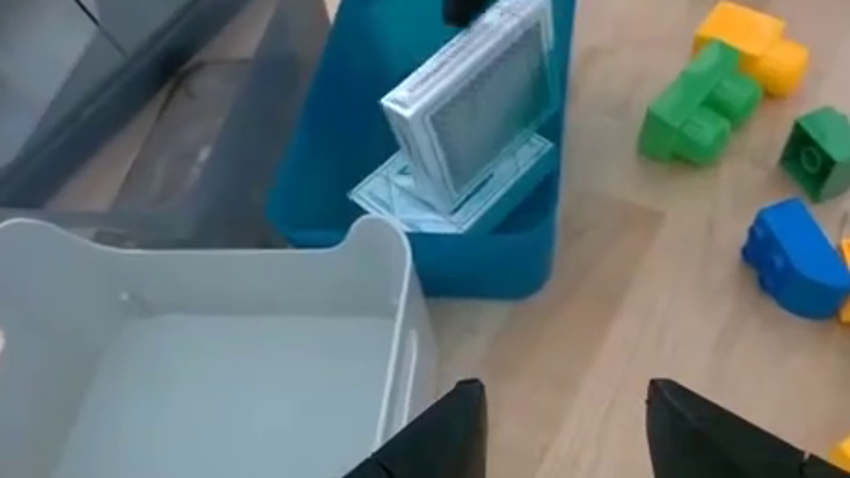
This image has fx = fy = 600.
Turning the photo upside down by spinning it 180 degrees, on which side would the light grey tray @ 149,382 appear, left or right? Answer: right
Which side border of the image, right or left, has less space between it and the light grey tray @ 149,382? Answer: left
